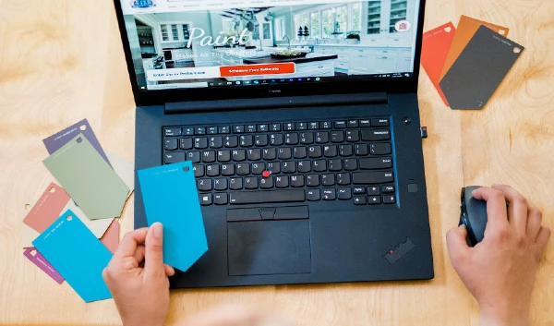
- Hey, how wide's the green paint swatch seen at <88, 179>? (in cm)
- Width-wise, the green paint swatch seen at <88, 179> comes in at 6.2 centimetres.
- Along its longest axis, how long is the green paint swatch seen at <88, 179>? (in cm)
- The object referred to as the green paint swatch seen at <88, 179> is roughly 11.2 centimetres long.
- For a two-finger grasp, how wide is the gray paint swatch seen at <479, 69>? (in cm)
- To grasp the gray paint swatch seen at <479, 69>, the gripper must open about 6.4 centimetres.
